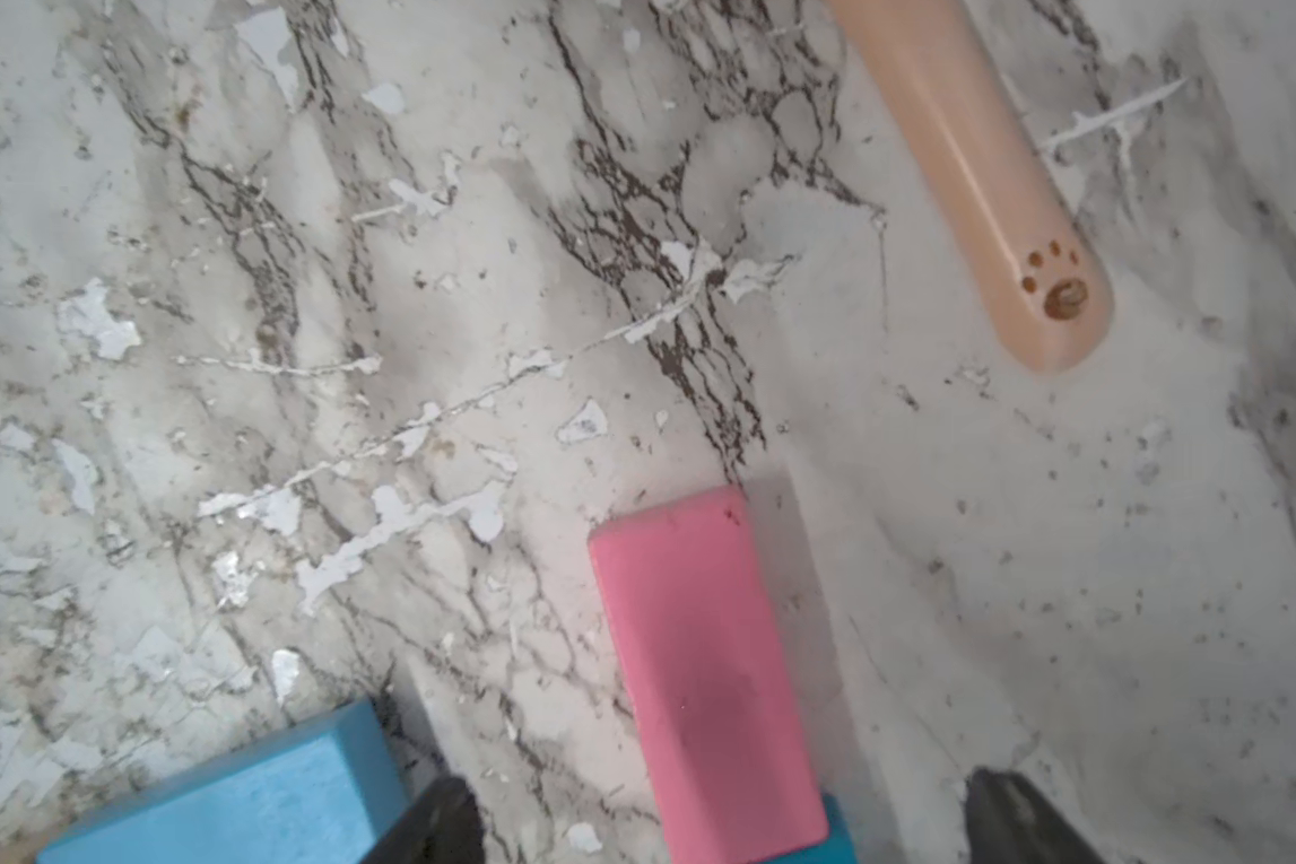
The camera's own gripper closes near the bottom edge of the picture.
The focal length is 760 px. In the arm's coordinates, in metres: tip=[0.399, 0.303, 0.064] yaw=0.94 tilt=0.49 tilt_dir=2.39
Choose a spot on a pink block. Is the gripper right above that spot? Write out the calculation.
Pink block: at (696, 640)
Spot straight below the gripper: (695, 704)
Offset right in the picture ≈ 0.000 m
Offset up in the picture ≈ 0.011 m
Picture right, in the arm's axes = (cos(yaw), sin(yaw)) = (cos(0.94), sin(0.94)) = (0.590, 0.808)
Picture up, in the arm's axes = (-sin(yaw), cos(yaw)) = (-0.808, 0.590)
Move = offset right · picture right + offset up · picture up = 0.000 · (0.590, 0.808) + 0.011 · (-0.808, 0.590) = (-0.009, 0.006) m
Goal = tip + move = (0.399, 0.303) + (-0.009, 0.006) = (0.390, 0.309) m
Distance to move = √((-0.009)² + 0.006²) = 0.011 m
Lined up (within 0.02 m)? 0.011 < 0.02, so yes
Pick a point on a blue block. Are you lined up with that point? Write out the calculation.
Blue block: at (207, 862)
Spot straight below the gripper: (695, 704)
Offset right in the picture ≈ -0.087 m
Offset up in the picture ≈ -0.026 m
Picture right, in the arm's axes = (cos(yaw), sin(yaw)) = (cos(0.94), sin(0.94)) = (0.590, 0.808)
Picture up, in the arm's axes = (-sin(yaw), cos(yaw)) = (-0.808, 0.590)
Move = offset right · picture right + offset up · picture up = -0.087 · (0.590, 0.808) + (-0.026) · (-0.808, 0.590) = (-0.030, -0.086) m
Goal = tip + move = (0.399, 0.303) + (-0.030, -0.086) = (0.369, 0.217) m
Distance to move = √((-0.030)² + (-0.086)²) = 0.091 m
Lined up (within 0.02 m)? 0.091 ≥ 0.02, so no
